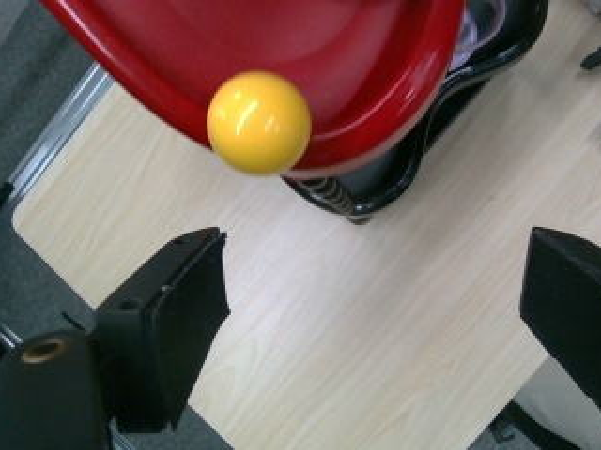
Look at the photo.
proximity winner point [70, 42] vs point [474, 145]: Point [474, 145].
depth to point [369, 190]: 35.9 cm.
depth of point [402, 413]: 43.7 cm.
